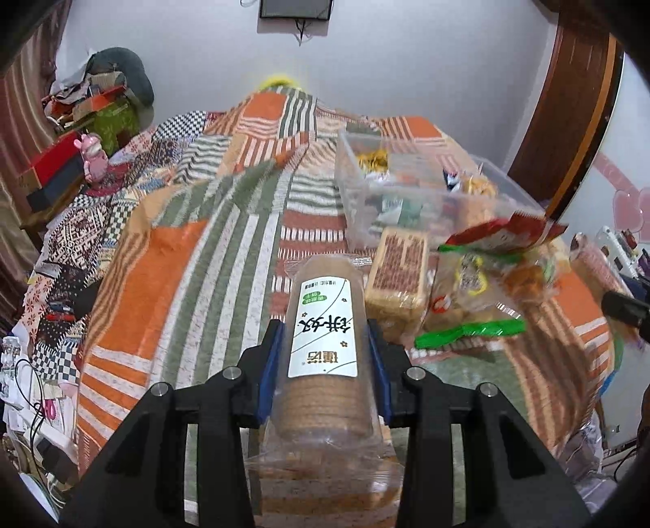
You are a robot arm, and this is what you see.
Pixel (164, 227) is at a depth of 0.289m.
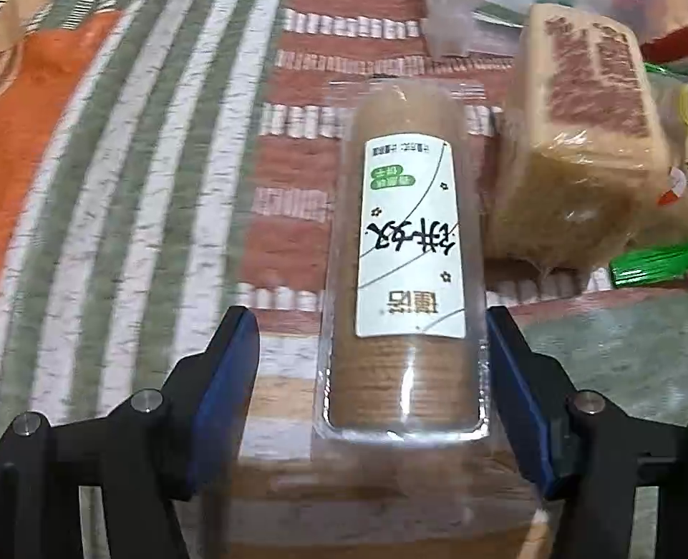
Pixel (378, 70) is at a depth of 0.181m.
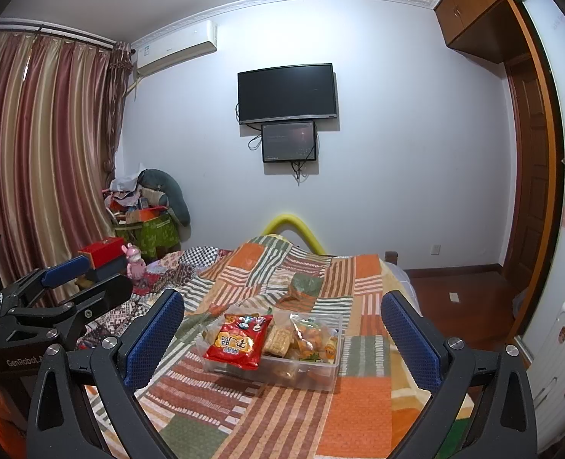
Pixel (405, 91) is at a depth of 1.405m.
